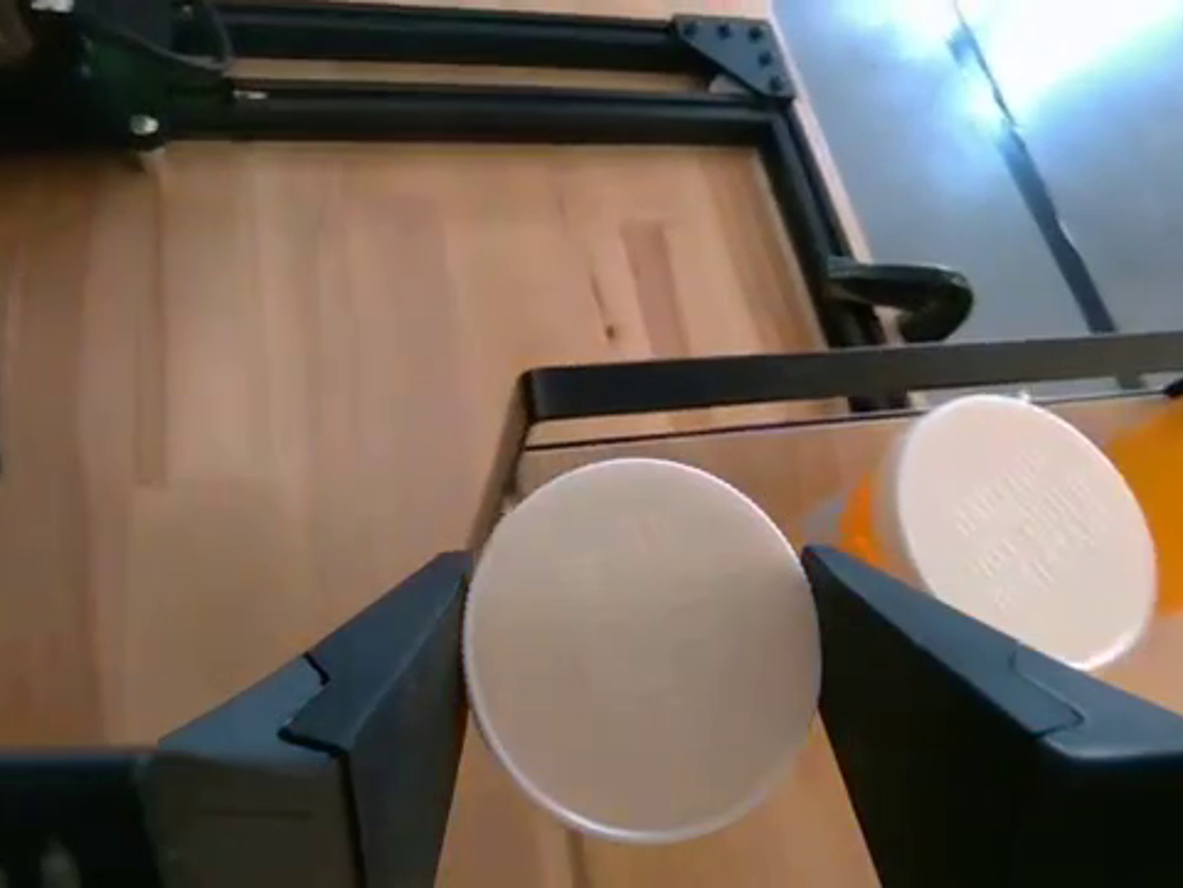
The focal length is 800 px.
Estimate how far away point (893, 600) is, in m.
0.087
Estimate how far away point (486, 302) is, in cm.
36.6
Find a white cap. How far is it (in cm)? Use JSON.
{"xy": [1009, 516], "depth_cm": 12.2}
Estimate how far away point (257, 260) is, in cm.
34.9
